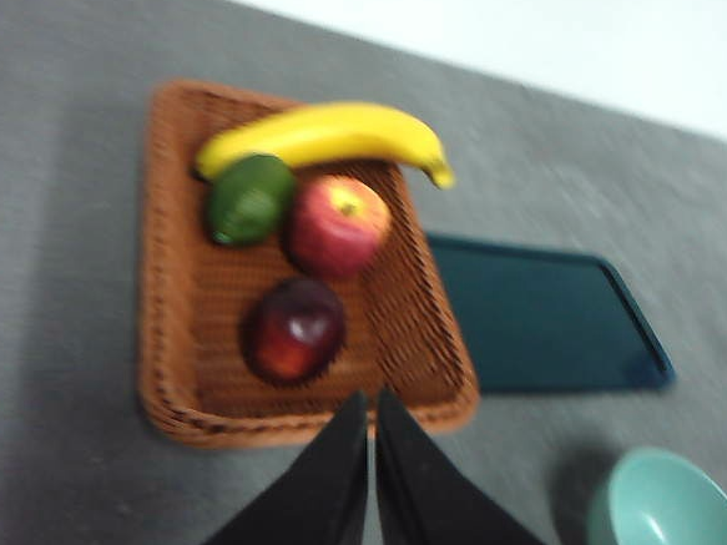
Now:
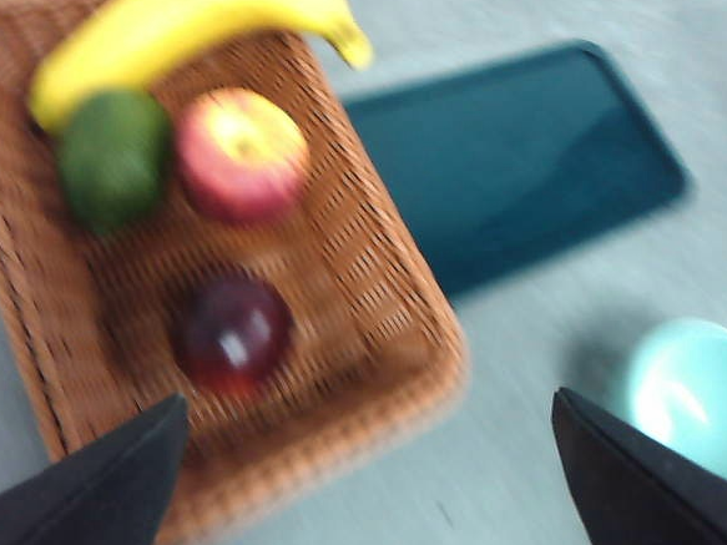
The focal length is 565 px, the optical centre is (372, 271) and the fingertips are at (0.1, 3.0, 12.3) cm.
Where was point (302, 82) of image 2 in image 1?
[394, 196]
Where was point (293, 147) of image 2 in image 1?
[382, 222]
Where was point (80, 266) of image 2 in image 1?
[196, 263]
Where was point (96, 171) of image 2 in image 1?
[240, 195]
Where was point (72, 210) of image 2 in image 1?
[209, 221]
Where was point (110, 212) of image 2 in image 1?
[237, 227]
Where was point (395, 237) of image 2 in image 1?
[440, 306]
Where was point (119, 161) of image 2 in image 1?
[257, 194]
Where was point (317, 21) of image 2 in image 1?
[419, 156]
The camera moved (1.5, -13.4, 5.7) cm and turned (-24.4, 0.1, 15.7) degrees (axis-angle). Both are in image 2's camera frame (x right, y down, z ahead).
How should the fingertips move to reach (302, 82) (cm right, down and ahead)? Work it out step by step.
Match in image 1: (394, 196)
Lens distortion: small
Corrected for the turn = (394, 196) rotated by (24.4, -0.1, -15.7) degrees = (335, -82)
Parallax in y = -82 - 82 = -164 px
Pixels from centre = -82 - 271 = -353 px
Depth = (focal length * move down - pixels from centre * move ahead) / parallax = (565 * (-13.4) - (-353) * 5.7) / (-164) = (-7571 - (-2012.1)) / (-164) = -5558.9 / (-164) = 33.9 cm
Right of the camera = (x - centre x) * depth / focal length = (302 - 372) * 33.9 / 565 = -4.2 cm
Down from the camera = (y - centre y) * depth / focal length = (82 - 271) * 33.9 / 565 = -11.3 cm
Offset = (right, down, depth) - fingertips = (-4.2, -11.3, 33.9) - (0.1, 3.0, 12.3) = (-4.3, -14.3, 21.6) cm
Between the fingers? no
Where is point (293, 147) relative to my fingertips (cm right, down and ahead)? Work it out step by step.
Match in image 1: (382, 222)
Lens distortion: small
Corrected for the turn = (382, 222) rotated by (24.4, -0.1, -15.7) degrees = (330, -44)
Parallax in y = -44 - 147 = -191 px
Pixels from centre = -44 - 271 = -315 px
Depth = (focal length * move down - pixels from centre * move ahead) / parallax = (565 * (-13.4) - (-315) * 5.7) / (-191) = (-7571 - (-1795.5)) / (-191) = -5775.5 / (-191) = 30.2 cm
Right of the camera = (x - centre x) * depth / focal length = (293 - 372) * 30.2 / 565 = -4.2 cm
Down from the camera = (y - centre y) * depth / focal length = (147 - 271) * 30.2 / 565 = -6.6 cm
Offset = (right, down, depth) - fingertips = (-4.2, -6.6, 30.2) - (0.1, 3.0, 12.3) = (-4.3, -9.6, 17.9) cm
Between the fingers? no
